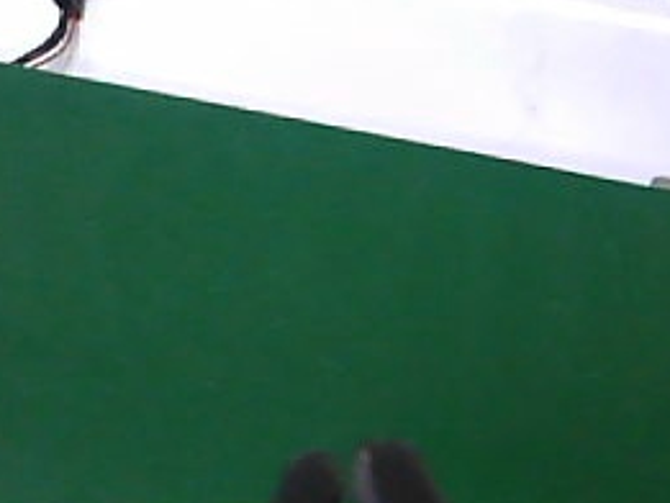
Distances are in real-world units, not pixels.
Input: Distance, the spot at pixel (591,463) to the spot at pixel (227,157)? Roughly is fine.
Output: Roughly 13 centimeters.
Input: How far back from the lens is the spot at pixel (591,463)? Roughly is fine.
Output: Roughly 31 centimeters.
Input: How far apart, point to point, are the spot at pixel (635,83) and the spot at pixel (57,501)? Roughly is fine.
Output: Roughly 29 centimeters.
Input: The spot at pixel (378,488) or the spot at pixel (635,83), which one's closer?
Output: The spot at pixel (378,488).
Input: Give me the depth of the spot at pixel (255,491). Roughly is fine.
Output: Roughly 30 centimeters.
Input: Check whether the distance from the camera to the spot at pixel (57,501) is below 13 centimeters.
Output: No.
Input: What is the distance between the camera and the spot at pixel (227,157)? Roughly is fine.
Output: Roughly 36 centimeters.
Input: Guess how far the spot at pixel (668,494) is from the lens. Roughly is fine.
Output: Roughly 31 centimeters.
